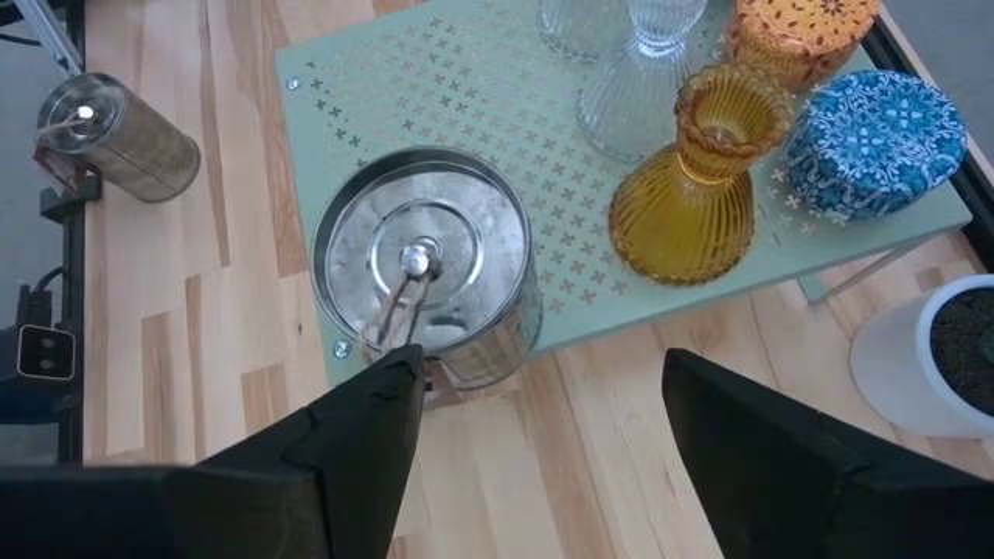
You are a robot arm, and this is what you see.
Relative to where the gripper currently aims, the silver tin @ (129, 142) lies 31.0 cm to the left and 1.9 cm up.
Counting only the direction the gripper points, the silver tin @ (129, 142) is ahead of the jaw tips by 32.3 cm.
